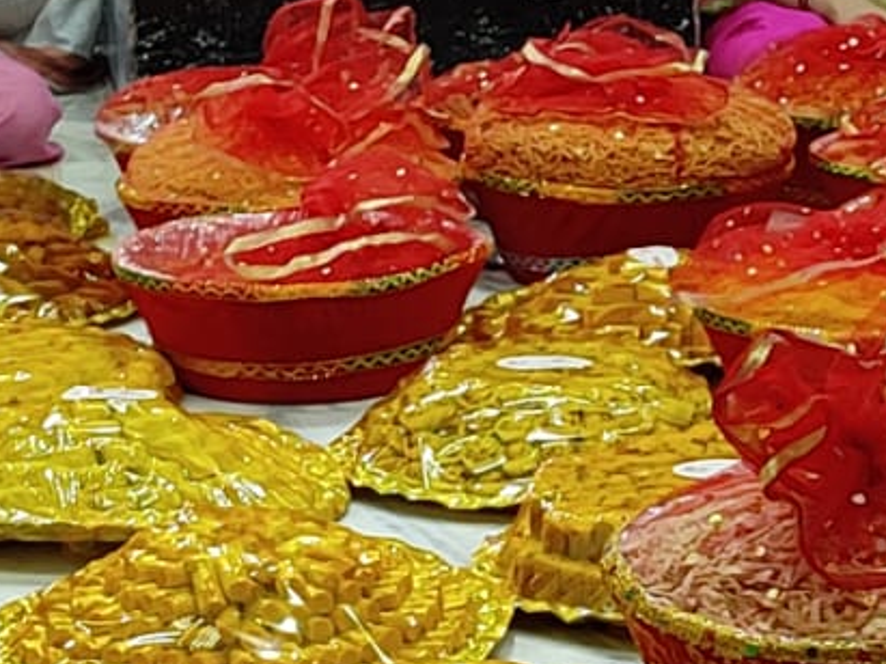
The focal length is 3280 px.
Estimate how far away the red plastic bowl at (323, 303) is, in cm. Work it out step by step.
Edge pixels: (116, 270), (489, 254)
Actual size ~ 37.9 cm
Size in pixels = sqrt((489 - 116)**2 + (270 - 254)**2) = 373 px
Depth = focal length * actual size / size in pixels = 3280 * 37.9 / 373 = 333.3 cm
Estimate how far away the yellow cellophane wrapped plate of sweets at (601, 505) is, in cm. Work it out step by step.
Edge pixels: (708, 424), (563, 624)
Actual size ~ 20.8 cm
Size in pixels = sqrt((708 - 563)**2 + (624 - 424)**2) = 247 px
Depth = focal length * actual size / size in pixels = 3280 * 20.8 / 247 = 276.2 cm
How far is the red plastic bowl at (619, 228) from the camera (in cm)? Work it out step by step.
Edge pixels: (471, 197), (781, 193)
Actual size ~ 35.2 cm
Size in pixels = sqrt((781 - 471)**2 + (197 - 193)**2) = 310 px
Depth = focal length * actual size / size in pixels = 3280 * 35.2 / 310 = 372.4 cm
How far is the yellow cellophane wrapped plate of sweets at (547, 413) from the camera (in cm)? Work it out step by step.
Edge pixels: (334, 446), (712, 423)
Actual size ~ 36.0 cm
Size in pixels = sqrt((712 - 334)**2 + (446 - 423)**2) = 379 px
Depth = focal length * actual size / size in pixels = 3280 * 36.0 / 379 = 311.6 cm
